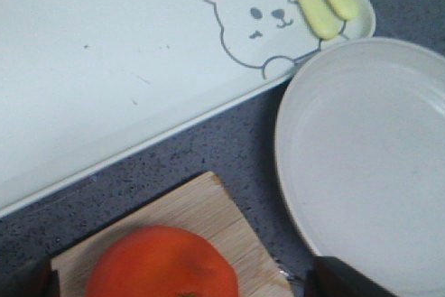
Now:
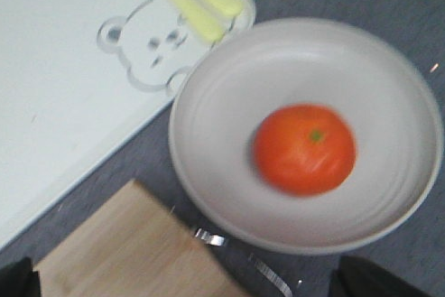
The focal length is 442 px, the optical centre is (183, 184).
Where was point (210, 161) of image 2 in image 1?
[302, 177]
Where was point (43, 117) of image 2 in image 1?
[96, 49]
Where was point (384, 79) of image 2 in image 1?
out of view
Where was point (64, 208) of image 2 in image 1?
[102, 179]
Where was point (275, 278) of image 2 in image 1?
out of view
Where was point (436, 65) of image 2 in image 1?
out of view
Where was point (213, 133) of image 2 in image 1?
[309, 144]
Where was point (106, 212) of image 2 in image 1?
[170, 204]
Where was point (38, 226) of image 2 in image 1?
[59, 194]
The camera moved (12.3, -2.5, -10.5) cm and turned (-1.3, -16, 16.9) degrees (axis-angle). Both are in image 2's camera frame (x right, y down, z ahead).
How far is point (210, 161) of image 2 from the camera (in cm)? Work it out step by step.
In image 1: (302, 177)
Lens distortion: small
Corrected for the turn = (302, 177) rotated by (1.3, 16, -16.9) degrees = (437, 107)
Disparity in x = 437 − 210 = 227 px
Pixels from centre = 437 − 183 = 254 px
Depth = (focal length × move right − pixels from centre × move ahead) ÷ disparity = (442 × 12.3 − 254 × (-10.5)) ÷ 227 = (5436.6 − (-2667)) ÷ 227 = 8103.6 ÷ 227 = 35.7 cm
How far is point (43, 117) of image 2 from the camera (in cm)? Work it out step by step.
In image 1: (96, 49)
Lens distortion: small
Corrected for the turn = (96, 49) rotated by (1.3, 16, -16.9) degrees = (183, 55)
Disparity in x = 183 − 43 = 140 px
Pixels from centre = 183 − 183 = 0 px
Depth = (focal length × move right − pixels from centre × move ahead) ÷ disparity = (442 × 12.3 − 0 × (-10.5)) ÷ 140 = (5436.6 − 0) ÷ 140 = 5436.6 ÷ 140 = 38.8 cm
